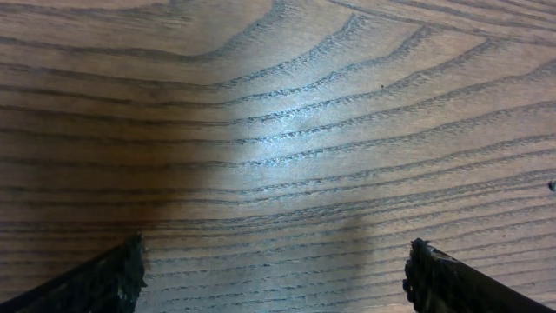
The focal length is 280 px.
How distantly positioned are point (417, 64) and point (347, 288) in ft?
0.322

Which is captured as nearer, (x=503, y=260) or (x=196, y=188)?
(x=196, y=188)

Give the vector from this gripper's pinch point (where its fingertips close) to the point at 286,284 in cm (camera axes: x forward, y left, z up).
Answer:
(1.8, -0.4, -1.7)

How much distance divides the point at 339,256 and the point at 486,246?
7.6 centimetres

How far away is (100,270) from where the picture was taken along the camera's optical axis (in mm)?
74

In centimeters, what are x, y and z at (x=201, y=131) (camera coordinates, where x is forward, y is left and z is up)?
(10.0, 2.7, 0.9)

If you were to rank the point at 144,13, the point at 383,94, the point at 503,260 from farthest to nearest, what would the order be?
the point at 503,260
the point at 383,94
the point at 144,13

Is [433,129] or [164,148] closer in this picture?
[164,148]

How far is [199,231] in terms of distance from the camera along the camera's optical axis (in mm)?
103

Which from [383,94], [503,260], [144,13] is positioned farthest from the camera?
[503,260]

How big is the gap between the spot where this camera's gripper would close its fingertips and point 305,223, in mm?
22

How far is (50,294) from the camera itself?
0.060 meters

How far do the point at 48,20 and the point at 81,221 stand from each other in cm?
6.5

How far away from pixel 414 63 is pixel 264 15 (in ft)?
0.212

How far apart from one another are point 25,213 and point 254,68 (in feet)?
0.295

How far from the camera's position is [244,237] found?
0.107 meters

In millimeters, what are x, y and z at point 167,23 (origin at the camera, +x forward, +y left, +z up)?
(95, 38, 45)

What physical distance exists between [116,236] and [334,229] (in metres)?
0.081

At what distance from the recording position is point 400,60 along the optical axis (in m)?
0.115

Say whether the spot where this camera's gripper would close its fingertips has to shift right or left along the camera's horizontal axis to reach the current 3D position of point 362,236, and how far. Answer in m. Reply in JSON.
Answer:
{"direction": "right", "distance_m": 0.036}

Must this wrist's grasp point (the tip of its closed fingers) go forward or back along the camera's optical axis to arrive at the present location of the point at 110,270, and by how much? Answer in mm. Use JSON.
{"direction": "back", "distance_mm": 17}

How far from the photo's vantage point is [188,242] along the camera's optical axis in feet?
0.337

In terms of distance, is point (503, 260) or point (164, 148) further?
point (503, 260)

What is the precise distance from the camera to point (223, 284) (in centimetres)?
10.7

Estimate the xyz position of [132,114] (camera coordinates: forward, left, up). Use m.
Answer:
(0.095, 0.049, 0.014)

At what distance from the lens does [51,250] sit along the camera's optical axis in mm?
93

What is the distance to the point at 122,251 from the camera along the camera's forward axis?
0.084 m
